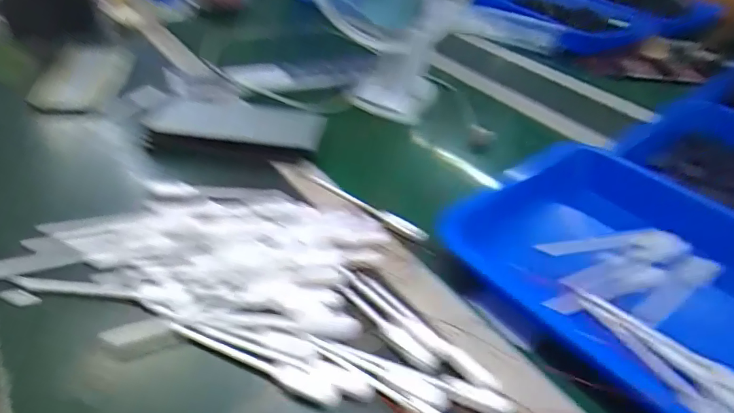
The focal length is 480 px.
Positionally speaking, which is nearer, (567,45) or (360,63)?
(360,63)

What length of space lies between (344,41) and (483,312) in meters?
0.563

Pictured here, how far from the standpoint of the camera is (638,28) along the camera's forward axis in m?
0.973

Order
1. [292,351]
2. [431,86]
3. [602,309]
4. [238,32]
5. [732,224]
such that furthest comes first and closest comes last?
[238,32] > [431,86] > [732,224] > [602,309] > [292,351]

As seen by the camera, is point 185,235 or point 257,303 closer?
point 257,303

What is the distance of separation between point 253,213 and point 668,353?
15.19 inches

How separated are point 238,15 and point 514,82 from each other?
59.1 cm

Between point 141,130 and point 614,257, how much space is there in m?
0.544

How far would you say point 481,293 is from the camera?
0.433 meters

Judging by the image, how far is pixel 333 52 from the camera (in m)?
0.821

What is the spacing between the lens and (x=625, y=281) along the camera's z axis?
0.450 metres

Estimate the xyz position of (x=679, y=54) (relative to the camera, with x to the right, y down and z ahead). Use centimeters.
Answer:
(66.2, -32.3, 100.8)

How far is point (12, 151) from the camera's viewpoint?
2.362 ft

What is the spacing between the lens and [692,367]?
381 millimetres

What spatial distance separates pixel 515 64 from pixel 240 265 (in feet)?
2.251

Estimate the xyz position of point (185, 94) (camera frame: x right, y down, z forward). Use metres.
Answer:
(-0.255, -0.158, 0.670)

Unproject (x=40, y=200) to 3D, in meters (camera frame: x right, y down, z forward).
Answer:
(-0.516, -0.010, 0.753)

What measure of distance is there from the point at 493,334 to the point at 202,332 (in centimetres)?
23.9

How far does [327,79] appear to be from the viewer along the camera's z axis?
0.747 m

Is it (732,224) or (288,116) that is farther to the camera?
(288,116)

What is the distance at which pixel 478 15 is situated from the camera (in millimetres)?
1021

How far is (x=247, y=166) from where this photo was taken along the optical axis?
55.9 centimetres

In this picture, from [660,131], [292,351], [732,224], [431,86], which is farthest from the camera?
[431,86]
